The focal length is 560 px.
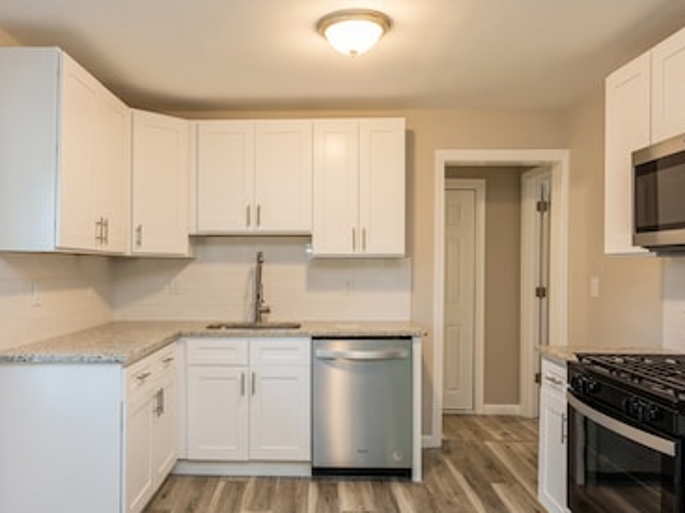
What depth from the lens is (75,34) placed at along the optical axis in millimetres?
2596

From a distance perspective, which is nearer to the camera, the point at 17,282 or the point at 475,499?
the point at 17,282

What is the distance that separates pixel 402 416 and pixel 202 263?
68.6 inches

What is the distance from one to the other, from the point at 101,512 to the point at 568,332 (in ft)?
10.4

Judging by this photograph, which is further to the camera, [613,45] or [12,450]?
[613,45]

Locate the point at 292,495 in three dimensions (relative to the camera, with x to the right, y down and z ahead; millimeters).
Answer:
(-298, 1377, 3185)

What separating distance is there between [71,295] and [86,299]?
9.3 inches

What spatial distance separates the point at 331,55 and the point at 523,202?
2.79m

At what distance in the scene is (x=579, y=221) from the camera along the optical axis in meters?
3.97

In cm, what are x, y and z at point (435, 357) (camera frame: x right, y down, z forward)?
(64, 71, 398)

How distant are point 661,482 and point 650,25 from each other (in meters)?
1.97

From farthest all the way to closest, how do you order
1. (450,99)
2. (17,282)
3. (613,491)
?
(450,99)
(17,282)
(613,491)

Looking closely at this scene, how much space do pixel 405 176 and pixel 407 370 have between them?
1362mm

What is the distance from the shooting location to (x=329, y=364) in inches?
135

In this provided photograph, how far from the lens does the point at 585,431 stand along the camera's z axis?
2.37 m

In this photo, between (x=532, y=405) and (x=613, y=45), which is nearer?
(x=613, y=45)

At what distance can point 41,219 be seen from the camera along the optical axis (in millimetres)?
2419

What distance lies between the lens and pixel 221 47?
2.80m

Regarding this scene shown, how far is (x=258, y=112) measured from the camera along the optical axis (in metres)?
4.00

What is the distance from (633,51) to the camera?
2.99 meters

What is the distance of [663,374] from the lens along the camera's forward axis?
209cm

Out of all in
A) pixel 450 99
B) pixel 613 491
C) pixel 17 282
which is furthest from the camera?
pixel 450 99

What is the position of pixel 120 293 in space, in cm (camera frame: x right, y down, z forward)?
(-162, 27, 393)
